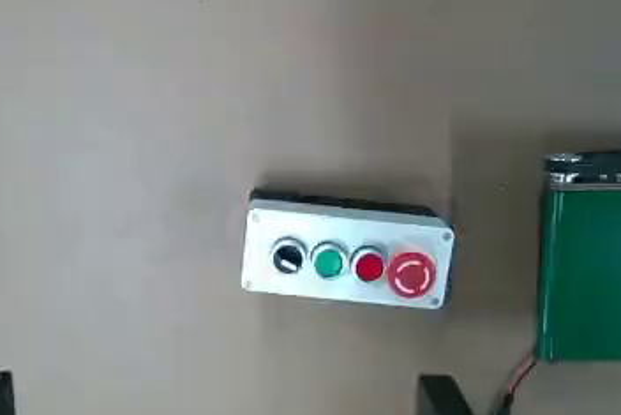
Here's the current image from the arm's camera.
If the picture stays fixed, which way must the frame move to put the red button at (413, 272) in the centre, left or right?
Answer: Right.
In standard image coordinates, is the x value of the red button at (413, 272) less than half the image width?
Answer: No.
